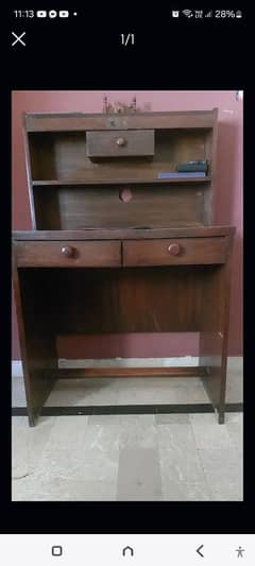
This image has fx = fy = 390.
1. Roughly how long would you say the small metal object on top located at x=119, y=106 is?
Approximately 0.16 m.
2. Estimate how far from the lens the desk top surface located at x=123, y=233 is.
Approximately 1.49 m.
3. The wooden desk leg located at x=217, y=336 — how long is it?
Approximately 0.77 m.
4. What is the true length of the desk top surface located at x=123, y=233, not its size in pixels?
Approximately 0.84 m.
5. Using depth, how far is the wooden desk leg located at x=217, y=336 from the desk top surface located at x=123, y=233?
Approximately 0.62 m.
